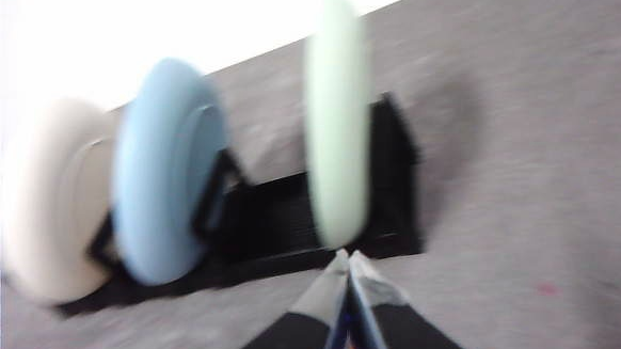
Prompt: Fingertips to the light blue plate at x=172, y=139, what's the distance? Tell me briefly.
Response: Estimated at 25.9 centimetres.

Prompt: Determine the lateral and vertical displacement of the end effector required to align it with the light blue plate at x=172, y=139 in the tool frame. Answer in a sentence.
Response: Move the gripper 12.9 centimetres left and 3.1 centimetres down.

